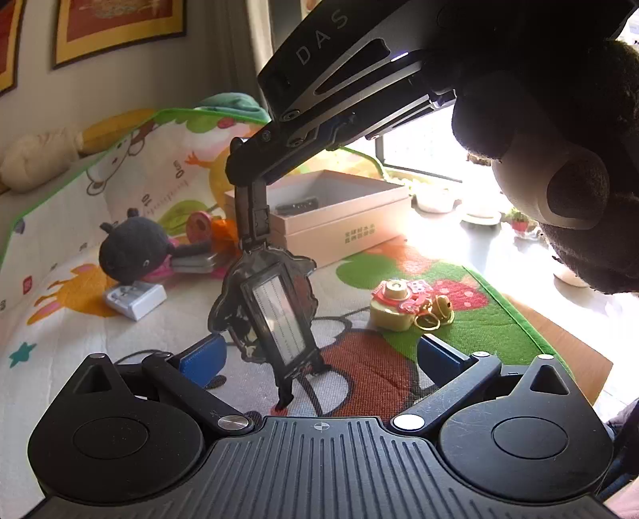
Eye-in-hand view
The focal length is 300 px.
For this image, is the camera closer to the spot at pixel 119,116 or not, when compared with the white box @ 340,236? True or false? False
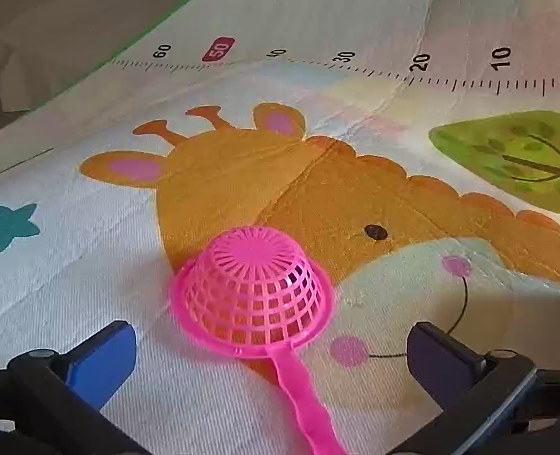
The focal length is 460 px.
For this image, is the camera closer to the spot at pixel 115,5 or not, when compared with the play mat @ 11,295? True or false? False
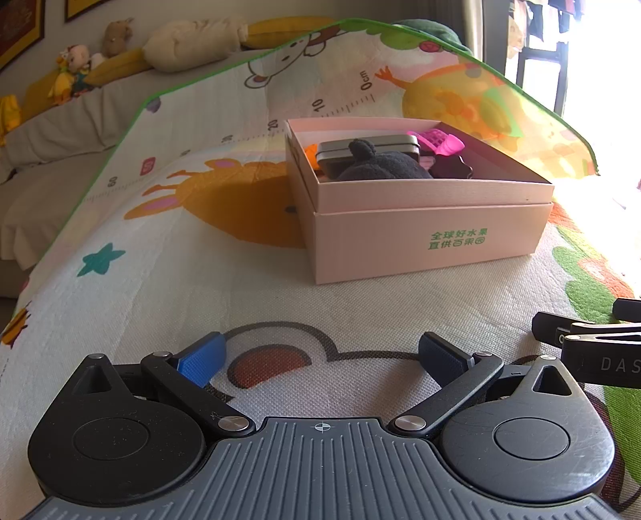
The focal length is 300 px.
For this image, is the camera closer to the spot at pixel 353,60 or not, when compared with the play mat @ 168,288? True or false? False
